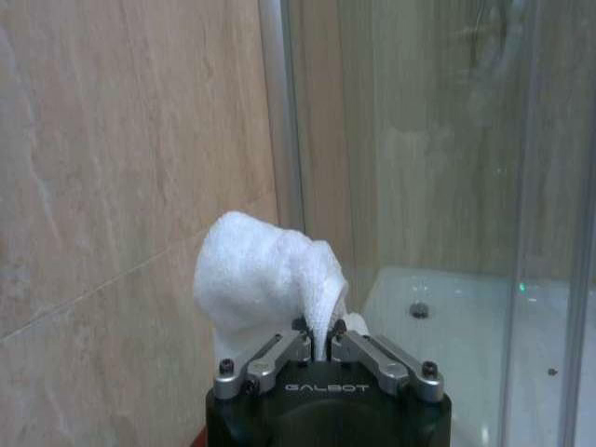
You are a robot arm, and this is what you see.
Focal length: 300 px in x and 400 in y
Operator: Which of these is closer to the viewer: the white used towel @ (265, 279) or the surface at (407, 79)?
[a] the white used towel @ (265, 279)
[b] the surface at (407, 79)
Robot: [a] the white used towel @ (265, 279)
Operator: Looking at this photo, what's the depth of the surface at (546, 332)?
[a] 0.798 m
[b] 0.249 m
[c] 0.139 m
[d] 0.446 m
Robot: [d] 0.446 m
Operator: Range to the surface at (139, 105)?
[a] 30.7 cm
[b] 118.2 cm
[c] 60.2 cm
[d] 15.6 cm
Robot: [a] 30.7 cm
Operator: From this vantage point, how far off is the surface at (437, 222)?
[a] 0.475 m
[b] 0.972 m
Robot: [a] 0.475 m
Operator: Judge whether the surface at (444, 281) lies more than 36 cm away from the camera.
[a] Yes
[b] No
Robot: [a] Yes
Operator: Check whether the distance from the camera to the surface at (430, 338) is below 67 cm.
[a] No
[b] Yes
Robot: [b] Yes
